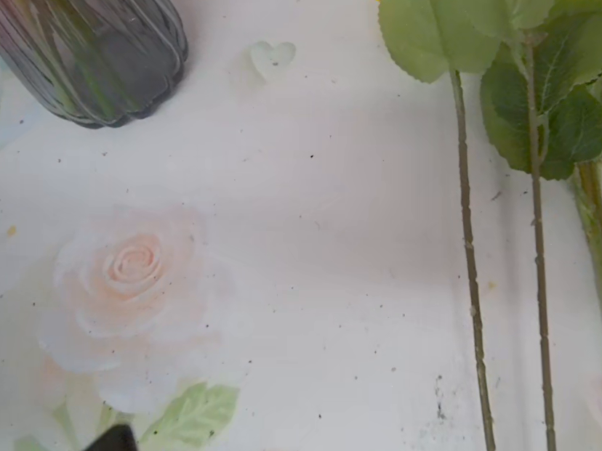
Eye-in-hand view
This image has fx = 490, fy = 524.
What is the distance between the spot at pixel [21, 223] and the spot at pixel [85, 67], measured point to point? (in cm) Reply in plain English.
Straight-line distance, the spot at pixel [21, 223] to the spot at pixel [85, 67]: 10.6 cm.
Compute the depth of the spot at pixel [257, 207] in camera coordinates. (in cm) Use a full sentence.
The picture puts the spot at pixel [257, 207] at a depth of 31.3 cm.
Answer this for the image: the spot at pixel [582, 13] closer to the camera than the spot at pixel [85, 67]? Answer yes or no.
yes
Is the spot at pixel [331, 80] or is the spot at pixel [532, 290] the farther one from the camera? Use a full sentence.
When the spot at pixel [331, 80] and the spot at pixel [532, 290] are compared by camera distance, the farther is the spot at pixel [331, 80].
The spot at pixel [532, 290] to the spot at pixel [262, 26], how far? (in cm) Use a full sentence.
The spot at pixel [532, 290] and the spot at pixel [262, 26] sit about 25.4 cm from each other.
Find the distance between the spot at pixel [262, 26] and the camera. (in cm) Use a full sentence.
Relative to the camera, the spot at pixel [262, 26] sits at a depth of 36.0 cm.
What's the depth to the spot at pixel [21, 223]? (in cm) Use a full sentence.
The spot at pixel [21, 223] appears at a camera distance of 34.4 cm.
